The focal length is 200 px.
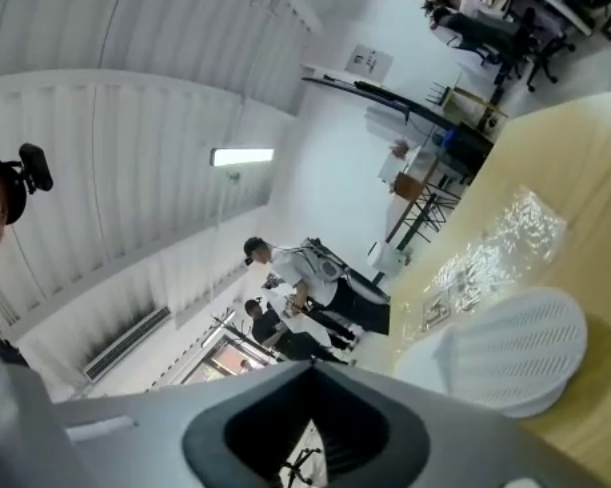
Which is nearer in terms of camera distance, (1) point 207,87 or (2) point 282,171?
(1) point 207,87

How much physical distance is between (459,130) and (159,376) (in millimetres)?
6127

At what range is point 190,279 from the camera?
3248 mm

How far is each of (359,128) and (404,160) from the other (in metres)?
1.349

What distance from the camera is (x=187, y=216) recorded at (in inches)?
102.55

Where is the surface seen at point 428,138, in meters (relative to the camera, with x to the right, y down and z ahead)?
(1.472, -1.319, 2.080)

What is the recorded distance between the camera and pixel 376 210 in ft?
10.979

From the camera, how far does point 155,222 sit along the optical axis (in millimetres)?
2114

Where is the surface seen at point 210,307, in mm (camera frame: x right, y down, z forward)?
(-2117, 1365, 4088)

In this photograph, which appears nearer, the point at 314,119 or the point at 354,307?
the point at 354,307

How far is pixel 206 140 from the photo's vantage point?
88.67 inches

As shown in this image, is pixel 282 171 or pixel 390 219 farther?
pixel 282 171

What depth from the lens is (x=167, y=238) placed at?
235.5cm

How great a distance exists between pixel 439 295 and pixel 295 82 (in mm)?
4065

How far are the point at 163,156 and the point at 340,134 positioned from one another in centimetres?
265.3

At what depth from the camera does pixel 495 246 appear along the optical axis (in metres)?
0.252

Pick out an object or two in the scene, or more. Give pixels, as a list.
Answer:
- slippers (511, 352)

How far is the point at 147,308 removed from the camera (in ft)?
8.111
